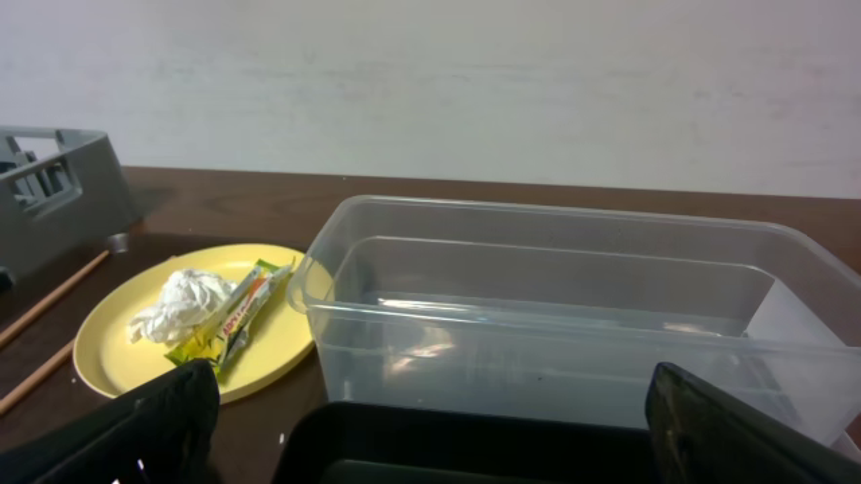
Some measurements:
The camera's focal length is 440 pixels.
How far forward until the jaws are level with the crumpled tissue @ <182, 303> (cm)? 20.7
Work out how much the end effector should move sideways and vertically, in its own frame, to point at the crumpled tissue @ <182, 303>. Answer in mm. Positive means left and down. 187, 109
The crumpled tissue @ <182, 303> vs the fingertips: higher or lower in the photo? higher
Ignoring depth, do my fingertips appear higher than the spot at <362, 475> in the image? yes
